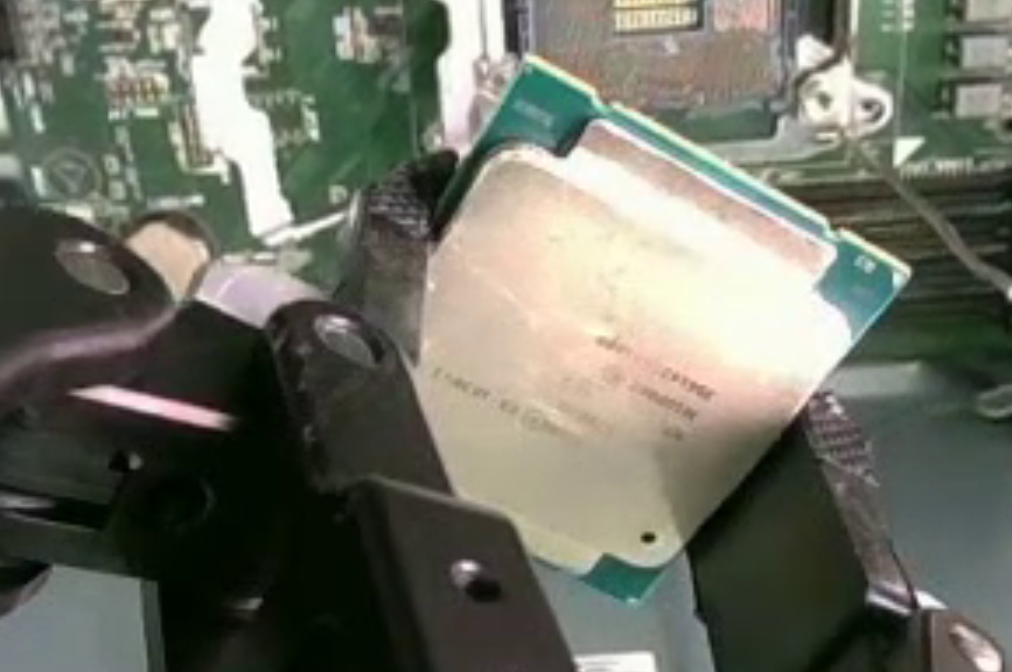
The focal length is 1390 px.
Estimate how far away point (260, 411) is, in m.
0.113
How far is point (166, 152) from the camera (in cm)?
30.9
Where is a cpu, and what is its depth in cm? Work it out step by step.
Location: (639, 320)
Endpoints: (445, 176), (765, 448)
Apparent span = √((765 - 445)² + (448 - 176)²) = 420 px
Physical span ≈ 4.6 cm
Depth = focal length × physical span / apparent span = 1390 × 4.6 / 420 = 15.2 cm
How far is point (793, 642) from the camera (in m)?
0.138
